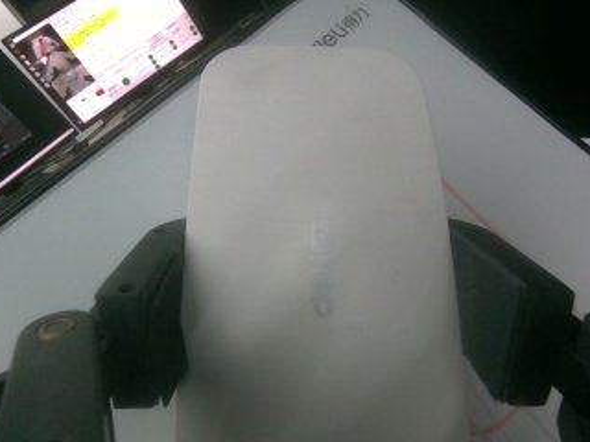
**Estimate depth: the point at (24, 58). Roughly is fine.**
Approx. 1.3 m.

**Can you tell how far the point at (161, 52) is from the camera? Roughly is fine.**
Approx. 1.5 m.

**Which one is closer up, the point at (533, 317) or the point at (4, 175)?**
The point at (533, 317).

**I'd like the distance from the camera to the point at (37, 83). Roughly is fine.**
Approx. 1.3 m.

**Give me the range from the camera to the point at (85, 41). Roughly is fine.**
Approx. 1.4 m.

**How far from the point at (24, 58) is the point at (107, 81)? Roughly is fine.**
Approx. 0.3 m.

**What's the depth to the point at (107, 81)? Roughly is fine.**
Approx. 1.4 m.

